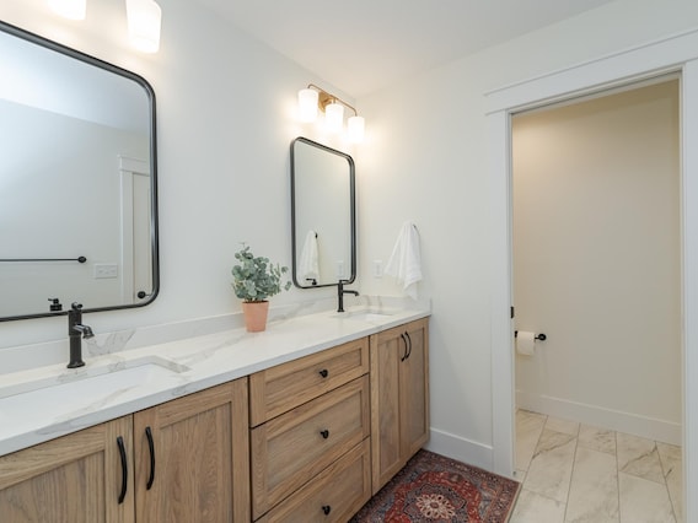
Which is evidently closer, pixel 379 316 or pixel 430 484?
pixel 430 484

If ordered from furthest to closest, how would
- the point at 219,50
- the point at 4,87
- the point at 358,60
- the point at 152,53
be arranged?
the point at 358,60 > the point at 219,50 > the point at 152,53 > the point at 4,87

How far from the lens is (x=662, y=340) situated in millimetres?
2457

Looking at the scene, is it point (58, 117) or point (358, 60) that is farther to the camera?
point (358, 60)

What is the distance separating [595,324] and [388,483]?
188 cm

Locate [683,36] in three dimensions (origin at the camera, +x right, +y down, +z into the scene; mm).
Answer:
(1414, -955, 1587)

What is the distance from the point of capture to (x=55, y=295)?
120 cm

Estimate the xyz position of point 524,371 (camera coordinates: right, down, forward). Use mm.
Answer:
(1405, 888, 2962)

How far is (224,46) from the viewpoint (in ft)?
5.73

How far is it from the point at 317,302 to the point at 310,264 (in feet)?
0.81

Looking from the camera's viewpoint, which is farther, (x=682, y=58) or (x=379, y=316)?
(x=379, y=316)

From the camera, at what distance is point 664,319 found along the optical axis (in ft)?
8.06

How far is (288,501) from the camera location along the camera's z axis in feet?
4.28

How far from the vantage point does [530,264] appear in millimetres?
2944

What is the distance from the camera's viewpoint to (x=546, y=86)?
1908mm

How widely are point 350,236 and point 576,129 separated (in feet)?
6.09

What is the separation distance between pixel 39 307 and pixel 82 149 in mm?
582

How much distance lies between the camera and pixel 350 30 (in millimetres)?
1866

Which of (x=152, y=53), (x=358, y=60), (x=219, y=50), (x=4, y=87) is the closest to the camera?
(x=4, y=87)

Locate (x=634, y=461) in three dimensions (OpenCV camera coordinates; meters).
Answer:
(1.69, 1.19, 2.21)

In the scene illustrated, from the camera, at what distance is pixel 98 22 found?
1316 millimetres

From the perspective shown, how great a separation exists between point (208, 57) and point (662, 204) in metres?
2.89

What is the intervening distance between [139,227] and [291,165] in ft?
3.15
